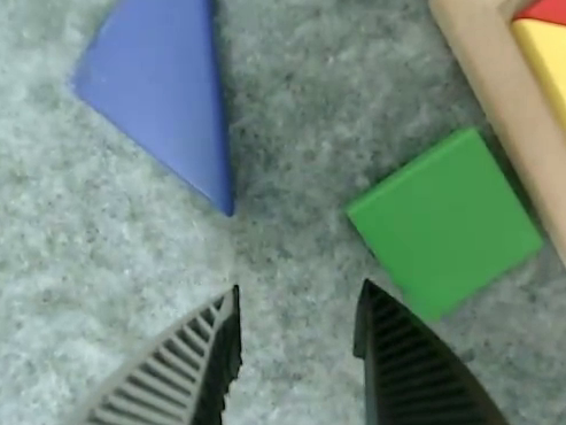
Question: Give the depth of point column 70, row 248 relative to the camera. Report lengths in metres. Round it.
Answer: 0.14m

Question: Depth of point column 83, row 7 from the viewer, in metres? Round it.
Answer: 0.13m

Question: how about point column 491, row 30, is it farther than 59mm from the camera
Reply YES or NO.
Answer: YES

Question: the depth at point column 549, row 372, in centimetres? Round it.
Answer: 14cm

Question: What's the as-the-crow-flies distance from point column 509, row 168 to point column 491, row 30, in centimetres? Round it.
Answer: 3cm

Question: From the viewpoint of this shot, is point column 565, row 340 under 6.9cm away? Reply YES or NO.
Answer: NO

